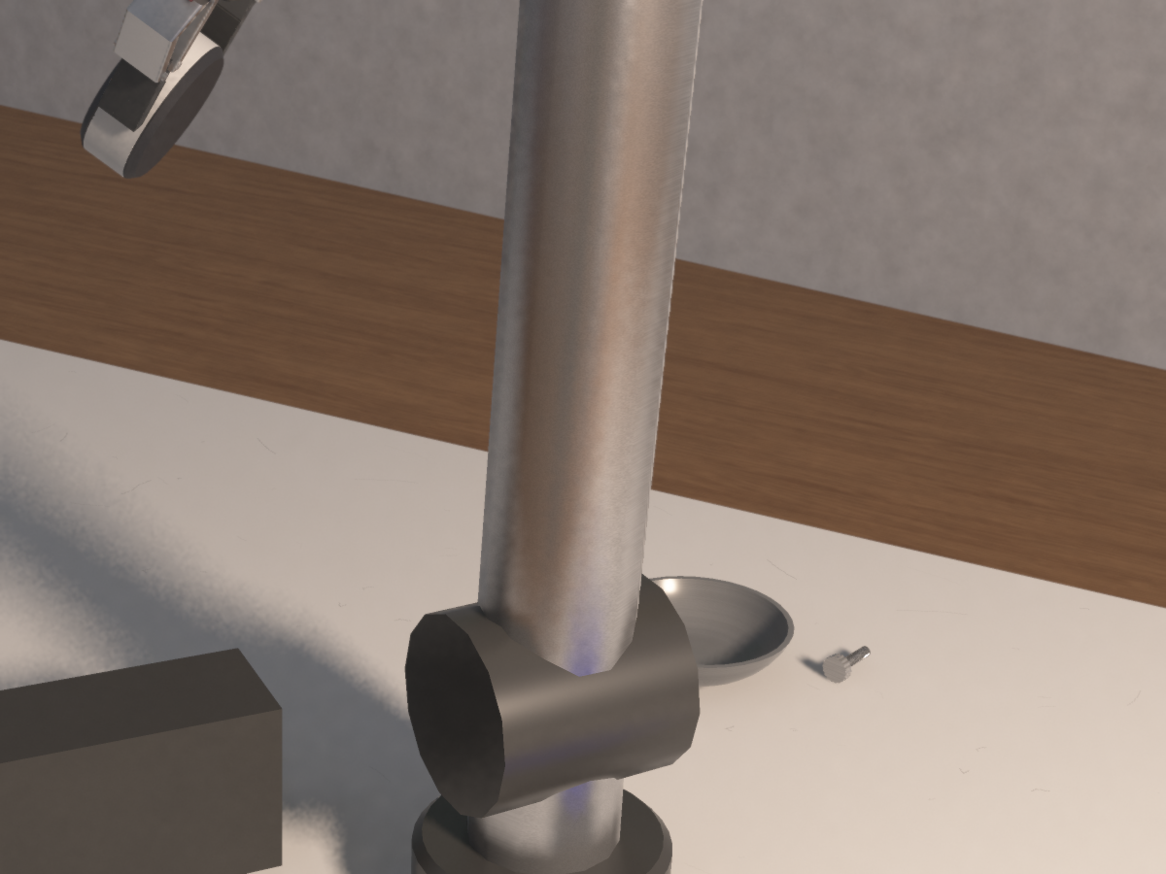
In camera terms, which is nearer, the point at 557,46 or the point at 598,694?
the point at 557,46

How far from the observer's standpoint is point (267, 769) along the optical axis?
35.13 inches

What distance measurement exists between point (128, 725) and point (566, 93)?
1.064 feet

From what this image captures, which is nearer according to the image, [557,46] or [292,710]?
[557,46]

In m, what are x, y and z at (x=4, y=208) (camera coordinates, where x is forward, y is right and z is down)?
(4.308, -1.161, -0.459)

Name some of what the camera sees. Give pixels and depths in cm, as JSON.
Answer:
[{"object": "bolt", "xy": [842, 664], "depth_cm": 108.2}]

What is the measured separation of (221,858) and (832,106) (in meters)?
3.23

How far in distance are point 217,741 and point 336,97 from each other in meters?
3.79

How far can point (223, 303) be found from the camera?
3.85 meters

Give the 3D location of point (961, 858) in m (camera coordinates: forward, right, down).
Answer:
(0.946, 0.167, 0.186)

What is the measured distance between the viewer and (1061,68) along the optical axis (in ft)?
12.21

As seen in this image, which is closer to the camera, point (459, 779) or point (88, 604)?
point (459, 779)

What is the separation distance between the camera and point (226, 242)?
418.1 centimetres

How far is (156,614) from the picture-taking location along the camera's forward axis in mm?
1119

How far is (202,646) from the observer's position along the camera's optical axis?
1.09 metres

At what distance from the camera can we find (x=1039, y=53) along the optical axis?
373.5 centimetres

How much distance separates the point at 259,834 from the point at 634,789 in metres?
0.18

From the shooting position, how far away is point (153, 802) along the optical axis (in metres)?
0.87
